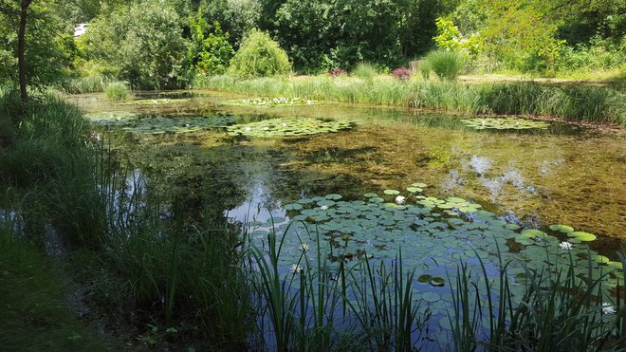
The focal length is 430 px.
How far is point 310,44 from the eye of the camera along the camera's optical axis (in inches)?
866

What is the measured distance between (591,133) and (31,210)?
7780mm

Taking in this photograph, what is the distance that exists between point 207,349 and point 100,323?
1.98 feet

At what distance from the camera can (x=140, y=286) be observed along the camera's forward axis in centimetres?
235

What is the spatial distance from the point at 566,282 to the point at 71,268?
2744 mm

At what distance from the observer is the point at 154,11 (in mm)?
17938

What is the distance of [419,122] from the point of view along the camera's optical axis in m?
8.53

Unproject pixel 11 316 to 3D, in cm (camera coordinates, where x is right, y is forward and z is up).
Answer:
(-130, 184, -61)

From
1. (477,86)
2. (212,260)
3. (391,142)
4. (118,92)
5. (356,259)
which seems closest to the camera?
(212,260)

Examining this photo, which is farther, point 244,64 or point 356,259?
point 244,64

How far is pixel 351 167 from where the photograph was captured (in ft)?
17.7

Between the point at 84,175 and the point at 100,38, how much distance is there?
65.4ft

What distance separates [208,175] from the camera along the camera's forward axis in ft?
17.1

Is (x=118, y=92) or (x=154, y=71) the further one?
(x=154, y=71)

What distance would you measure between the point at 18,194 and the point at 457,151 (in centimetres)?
519

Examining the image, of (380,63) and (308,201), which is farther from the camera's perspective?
(380,63)

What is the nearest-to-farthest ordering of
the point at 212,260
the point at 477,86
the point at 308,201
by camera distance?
the point at 212,260, the point at 308,201, the point at 477,86

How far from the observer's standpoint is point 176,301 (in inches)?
94.3

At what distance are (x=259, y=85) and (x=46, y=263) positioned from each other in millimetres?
13063

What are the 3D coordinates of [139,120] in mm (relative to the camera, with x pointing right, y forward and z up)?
(-3913, 9672, 1244)

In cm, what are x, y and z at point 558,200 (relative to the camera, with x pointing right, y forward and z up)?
(231, 402, -23)

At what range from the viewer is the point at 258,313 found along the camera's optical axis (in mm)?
2211

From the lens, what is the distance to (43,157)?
4176 mm
